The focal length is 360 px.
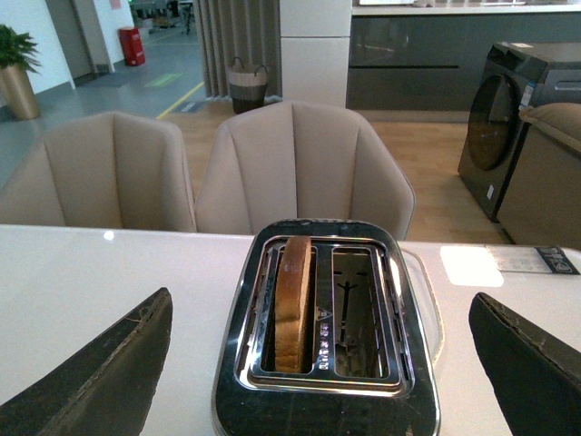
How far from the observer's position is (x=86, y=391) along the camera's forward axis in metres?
0.064

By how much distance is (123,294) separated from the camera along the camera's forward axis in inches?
23.21

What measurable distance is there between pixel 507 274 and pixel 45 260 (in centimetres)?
82.9

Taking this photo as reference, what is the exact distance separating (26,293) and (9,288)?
41 millimetres

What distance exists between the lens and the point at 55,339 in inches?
20.22

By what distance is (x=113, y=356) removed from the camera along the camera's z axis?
72 millimetres

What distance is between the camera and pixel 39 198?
2.729 ft

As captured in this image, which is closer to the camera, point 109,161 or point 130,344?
point 130,344

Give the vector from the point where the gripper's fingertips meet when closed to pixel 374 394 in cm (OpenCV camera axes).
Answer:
(4.6, 8.8, 13.0)

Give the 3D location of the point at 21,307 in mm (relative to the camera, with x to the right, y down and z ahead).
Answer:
(-426, 135, 566)

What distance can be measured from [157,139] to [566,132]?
1.551 metres

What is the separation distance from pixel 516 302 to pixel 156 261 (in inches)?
24.05

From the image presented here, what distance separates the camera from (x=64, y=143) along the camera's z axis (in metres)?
0.833

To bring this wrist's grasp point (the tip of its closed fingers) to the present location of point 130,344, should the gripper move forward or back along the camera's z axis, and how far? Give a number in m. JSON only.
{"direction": "back", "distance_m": 0.024}

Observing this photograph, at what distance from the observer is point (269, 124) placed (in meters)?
0.841

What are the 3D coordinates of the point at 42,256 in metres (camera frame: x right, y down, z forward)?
(-0.469, 0.065, 0.676)

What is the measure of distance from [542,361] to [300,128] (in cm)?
82.9

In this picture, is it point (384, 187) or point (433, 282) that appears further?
point (384, 187)

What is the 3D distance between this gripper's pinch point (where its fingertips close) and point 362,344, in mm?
329

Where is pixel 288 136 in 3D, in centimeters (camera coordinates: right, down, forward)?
(-0.6, -20.3, 86.2)

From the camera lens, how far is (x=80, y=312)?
0.558 metres

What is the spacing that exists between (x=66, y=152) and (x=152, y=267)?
1.352 feet

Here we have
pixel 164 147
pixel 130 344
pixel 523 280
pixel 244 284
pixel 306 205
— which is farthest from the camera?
pixel 306 205

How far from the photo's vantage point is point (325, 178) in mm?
886

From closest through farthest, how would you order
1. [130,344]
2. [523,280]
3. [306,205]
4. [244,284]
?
[130,344] → [244,284] → [523,280] → [306,205]

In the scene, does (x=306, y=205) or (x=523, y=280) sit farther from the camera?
(x=306, y=205)

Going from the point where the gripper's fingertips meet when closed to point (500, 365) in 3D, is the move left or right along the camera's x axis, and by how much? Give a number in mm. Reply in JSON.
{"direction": "right", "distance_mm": 43}
